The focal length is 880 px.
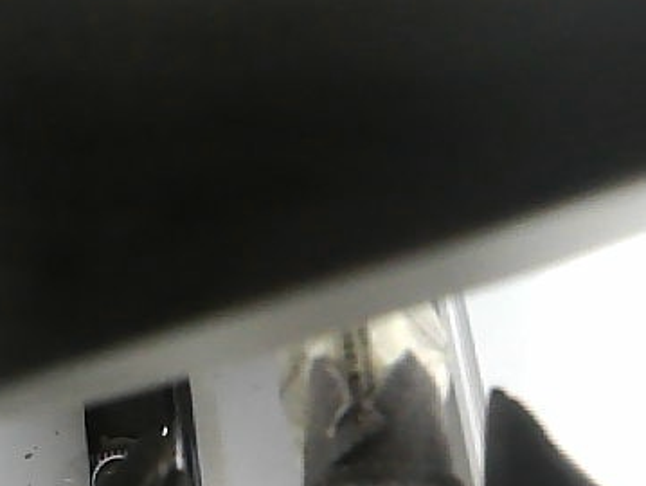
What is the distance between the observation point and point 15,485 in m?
0.767

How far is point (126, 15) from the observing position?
0.226 feet

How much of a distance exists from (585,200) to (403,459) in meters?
0.053

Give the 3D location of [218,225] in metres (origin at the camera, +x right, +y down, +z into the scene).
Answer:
(-0.009, -0.001, 0.073)

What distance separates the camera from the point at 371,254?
73mm

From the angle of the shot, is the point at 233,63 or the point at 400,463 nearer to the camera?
the point at 233,63

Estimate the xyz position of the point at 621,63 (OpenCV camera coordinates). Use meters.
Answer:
(0.023, -0.013, 0.067)

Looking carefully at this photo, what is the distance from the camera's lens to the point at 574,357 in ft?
1.261

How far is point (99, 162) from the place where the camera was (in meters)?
0.072

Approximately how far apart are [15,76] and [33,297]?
1.9 cm

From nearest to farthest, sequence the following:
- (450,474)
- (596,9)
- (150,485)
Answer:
(596,9) < (150,485) < (450,474)

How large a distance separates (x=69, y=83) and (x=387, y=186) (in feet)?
0.087

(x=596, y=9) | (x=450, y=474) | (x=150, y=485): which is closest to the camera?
(x=596, y=9)

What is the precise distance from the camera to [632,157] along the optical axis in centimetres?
6.9

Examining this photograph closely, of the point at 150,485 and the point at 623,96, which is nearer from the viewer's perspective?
the point at 623,96

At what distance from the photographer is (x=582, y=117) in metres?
0.069

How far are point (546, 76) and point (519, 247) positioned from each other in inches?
0.72

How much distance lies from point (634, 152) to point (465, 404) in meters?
0.378

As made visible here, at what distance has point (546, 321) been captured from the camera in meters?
0.397

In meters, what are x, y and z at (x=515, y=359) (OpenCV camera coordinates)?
(0.090, 0.054, 0.412)

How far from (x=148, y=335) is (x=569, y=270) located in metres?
0.333

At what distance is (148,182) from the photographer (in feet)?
0.237

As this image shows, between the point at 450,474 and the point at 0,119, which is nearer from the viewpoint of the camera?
the point at 0,119
